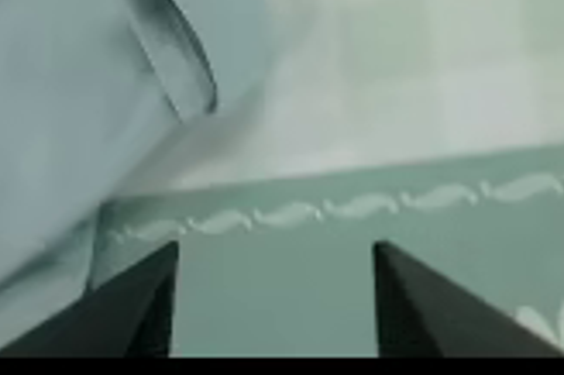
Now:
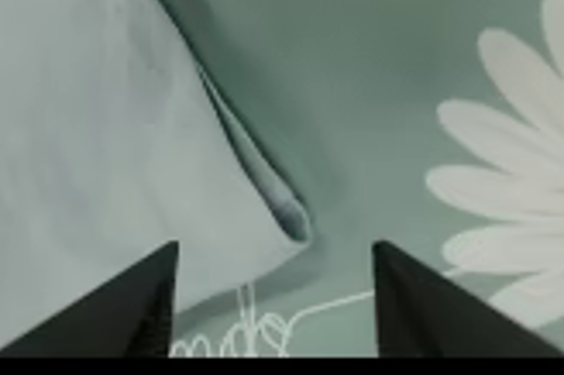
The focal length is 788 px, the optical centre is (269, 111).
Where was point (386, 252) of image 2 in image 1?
on the gripper
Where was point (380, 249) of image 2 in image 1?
on the gripper
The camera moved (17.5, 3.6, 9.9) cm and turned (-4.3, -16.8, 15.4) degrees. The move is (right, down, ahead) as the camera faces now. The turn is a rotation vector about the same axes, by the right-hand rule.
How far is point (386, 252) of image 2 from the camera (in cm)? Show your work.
Same point in image 1: it moves with the camera, so can't triangulate
Depth by eye ≈ 18.8 cm
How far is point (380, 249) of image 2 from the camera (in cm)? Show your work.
Same point in image 1: it moves with the camera, so can't triangulate
Depth by eye ≈ 19.2 cm
